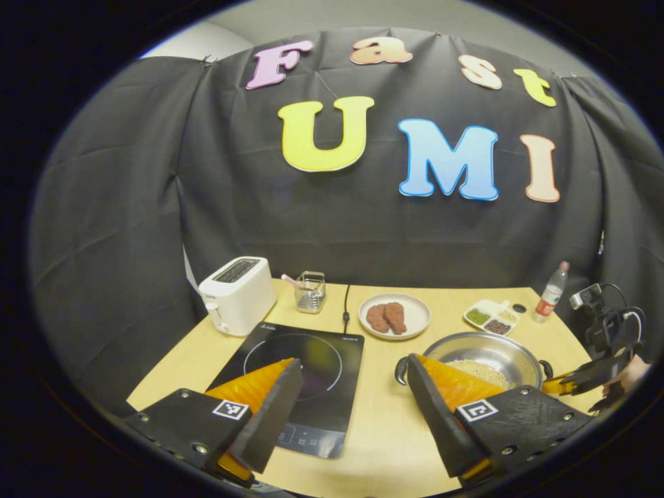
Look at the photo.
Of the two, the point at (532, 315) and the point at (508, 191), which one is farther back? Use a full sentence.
Between the point at (532, 315) and the point at (508, 191), the more distant from the lens is the point at (508, 191).
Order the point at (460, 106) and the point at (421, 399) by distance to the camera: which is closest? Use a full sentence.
Looking at the point at (460, 106) and the point at (421, 399), the camera sits closer to the point at (421, 399).
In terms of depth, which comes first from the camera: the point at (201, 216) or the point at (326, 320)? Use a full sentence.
The nearer to the camera, of the point at (201, 216) and the point at (326, 320), is the point at (326, 320).
